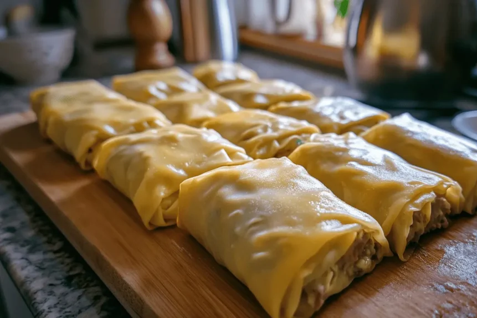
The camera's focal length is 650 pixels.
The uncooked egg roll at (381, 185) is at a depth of 309 mm.
